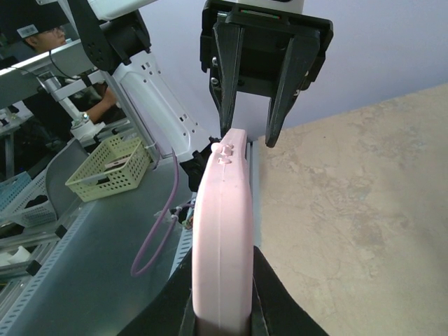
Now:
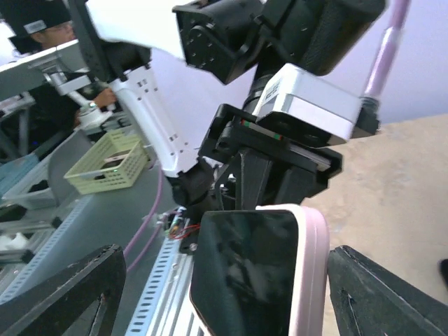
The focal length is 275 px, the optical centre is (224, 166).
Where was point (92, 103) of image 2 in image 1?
[85, 115]
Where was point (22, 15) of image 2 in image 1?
[12, 20]
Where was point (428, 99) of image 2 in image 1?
[426, 71]
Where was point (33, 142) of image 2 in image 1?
[20, 168]
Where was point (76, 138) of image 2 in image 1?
[72, 147]
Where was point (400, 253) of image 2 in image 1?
[433, 210]
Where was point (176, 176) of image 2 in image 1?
[192, 157]
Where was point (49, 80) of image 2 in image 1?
[44, 86]
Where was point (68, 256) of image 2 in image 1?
[78, 262]
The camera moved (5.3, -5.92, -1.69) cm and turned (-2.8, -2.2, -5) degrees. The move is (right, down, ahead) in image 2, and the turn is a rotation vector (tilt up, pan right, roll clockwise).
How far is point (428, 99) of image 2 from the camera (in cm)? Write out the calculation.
Same point in image 1: (426, 71)
Lens distortion: small
Without the rotation = (426, 71) rotated by (2.8, 2.2, 5) degrees = (455, 72)
Shift in x = 455 - 428 = 27 px
Pixels from centre = 455 - 224 = 231 px
Depth = (focal length × move right - pixels from centre × move ahead) / shift = (275 × 5.3 - 231 × (-1.69)) / 27 = (1457.5 - (-390.39)) / 27 = 1847.89 / 27 = 68.4 cm
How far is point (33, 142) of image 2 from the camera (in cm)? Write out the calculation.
Same point in image 1: (20, 168)
Lens distortion: small
Without the rotation = (20, 168) rotated by (2.8, 2.2, 5) degrees = (37, 138)
Shift in x = 37 - 33 = 4 px, too small to triangulate
Depth by eye ≈ 349.7 cm
